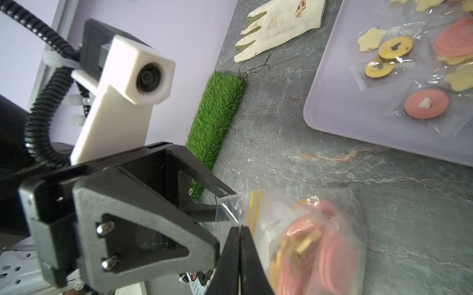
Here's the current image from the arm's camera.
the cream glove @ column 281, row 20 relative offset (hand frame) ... 0.097 metres right, 0.154 metres up, 0.392 metres forward
